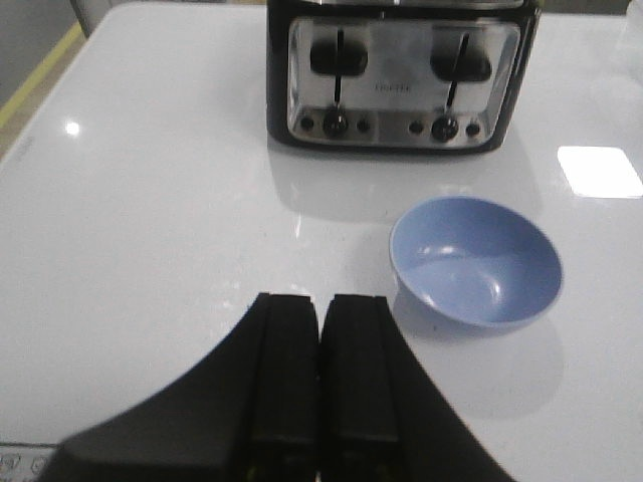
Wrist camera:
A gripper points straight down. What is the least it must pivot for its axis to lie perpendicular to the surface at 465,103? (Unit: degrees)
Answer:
89
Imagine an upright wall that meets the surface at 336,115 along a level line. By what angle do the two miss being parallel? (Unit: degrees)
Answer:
34
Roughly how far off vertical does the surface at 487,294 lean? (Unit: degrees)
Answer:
88
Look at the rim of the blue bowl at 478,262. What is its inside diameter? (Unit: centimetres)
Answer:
12.5
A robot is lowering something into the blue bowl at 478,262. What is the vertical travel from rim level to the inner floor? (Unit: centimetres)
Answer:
5.2
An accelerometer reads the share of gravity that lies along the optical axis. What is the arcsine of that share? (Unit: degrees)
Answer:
49
